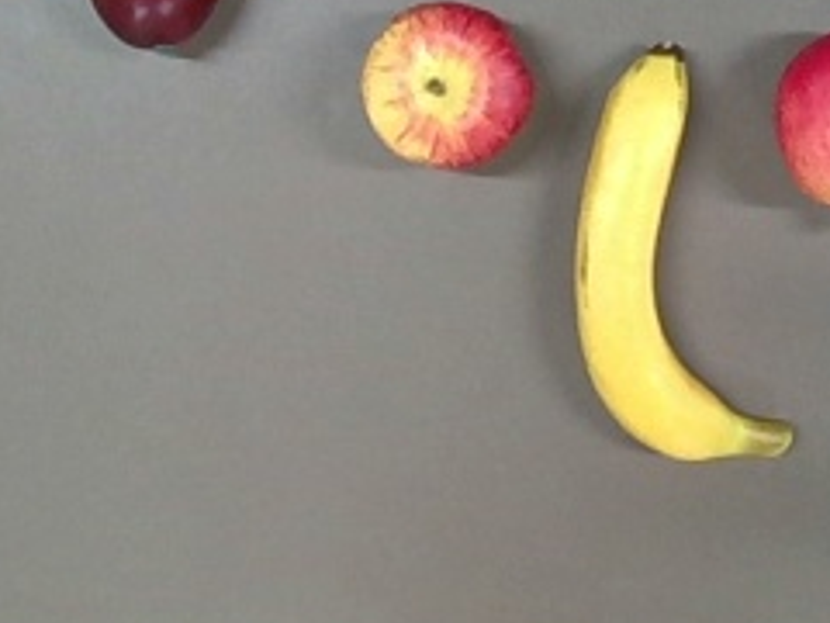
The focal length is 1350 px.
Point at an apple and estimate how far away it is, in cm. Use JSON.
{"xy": [447, 88], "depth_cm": 54.5}
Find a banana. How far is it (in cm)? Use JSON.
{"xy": [662, 403], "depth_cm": 59.4}
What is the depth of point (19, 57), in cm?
62.1
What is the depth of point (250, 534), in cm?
65.2
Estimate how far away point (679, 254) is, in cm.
62.0
